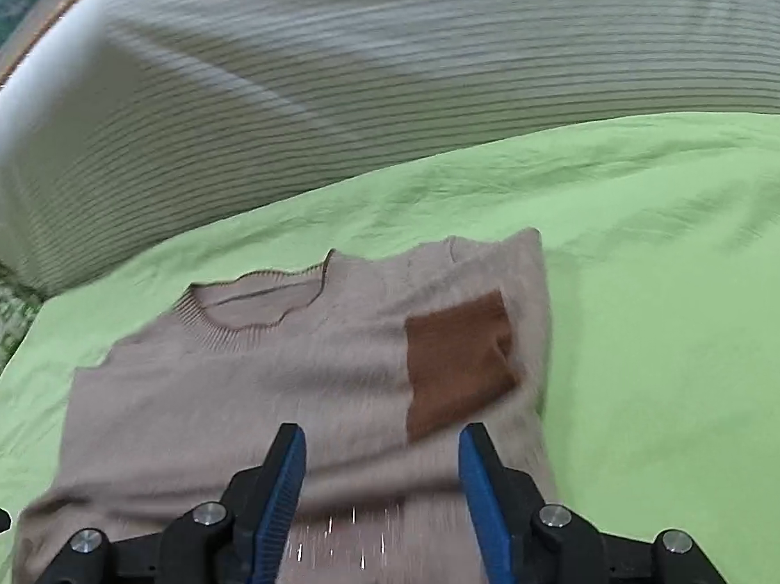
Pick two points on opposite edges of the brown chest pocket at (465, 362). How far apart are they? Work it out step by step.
Physical size ≈ 6.1 cm
Endpoints: (408, 381), (514, 347)
Apparent size = √((514 - 408)² + (381 - 347)²) = 111 px
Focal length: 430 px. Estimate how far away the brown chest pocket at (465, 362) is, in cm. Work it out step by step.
Depth = focal length · physical size / apparent size = 430 · 6.1 / 111 = 23.6 cm
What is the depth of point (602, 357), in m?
0.212
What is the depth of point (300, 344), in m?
0.299
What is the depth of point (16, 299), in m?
0.527
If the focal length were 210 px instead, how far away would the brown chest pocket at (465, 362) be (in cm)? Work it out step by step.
Depth = focal length · physical size / apparent size = 210 · 6.1 / 111 = 11.5 cm
